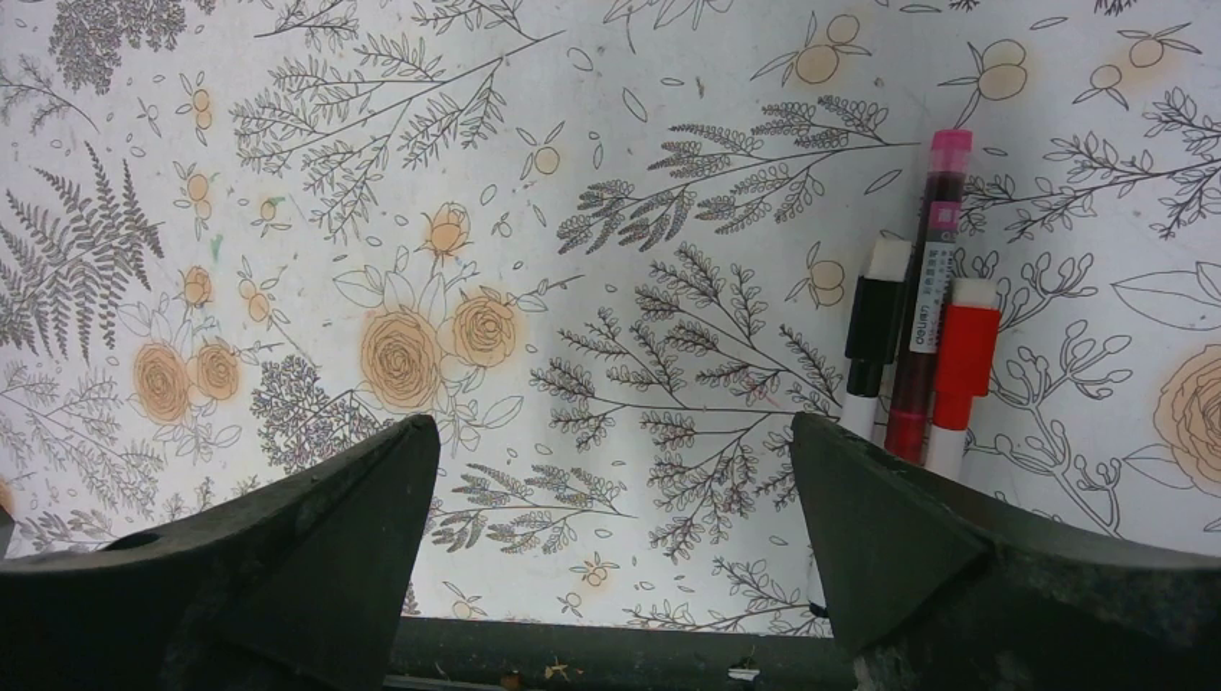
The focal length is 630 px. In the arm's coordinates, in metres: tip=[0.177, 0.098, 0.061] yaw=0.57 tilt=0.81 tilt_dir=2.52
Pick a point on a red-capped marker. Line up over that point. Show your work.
Red-capped marker: pixel (972, 315)
Going straight down, the gripper lands at: (681, 384)
Error right in the image ≈ 0.081 m
Error up in the image ≈ 0.025 m
Image right, in the arm's axes = (cos(yaw), sin(yaw)) = (cos(0.57), sin(0.57)) = (0.842, 0.540)
Image up, in the arm's axes = (-sin(yaw), cos(yaw)) = (-0.540, 0.842)
Move = error right × image right + error up × image up = 0.081 × (0.842, 0.540) + 0.025 × (-0.540, 0.842) = (0.055, 0.065) m
Goal = tip + move = (0.177, 0.098) + (0.055, 0.065) = (0.232, 0.163) m
Length of the move = √(0.055² + 0.065²) = 0.085 m
Already lined up (within 0.02 m)? 0.085 ≥ 0.02, so no
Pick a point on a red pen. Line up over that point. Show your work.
Red pen: pixel (952, 140)
Going straight down, the gripper lands at: (681, 384)
Error right in the image ≈ 0.075 m
Error up in the image ≈ 0.071 m
Image right, in the arm's axes = (cos(yaw), sin(yaw)) = (cos(0.57), sin(0.57)) = (0.842, 0.540)
Image up, in the arm's axes = (-sin(yaw), cos(yaw)) = (-0.540, 0.842)
Move = error right × image right + error up × image up = 0.075 × (0.842, 0.540) + 0.071 × (-0.540, 0.842) = (0.025, 0.100) m
Goal = tip + move = (0.177, 0.098) + (0.025, 0.100) = (0.202, 0.198) m
Length of the move = √(0.025² + 0.100²) = 0.103 m
Already lined up (within 0.02 m)? 0.103 ≥ 0.02, so no
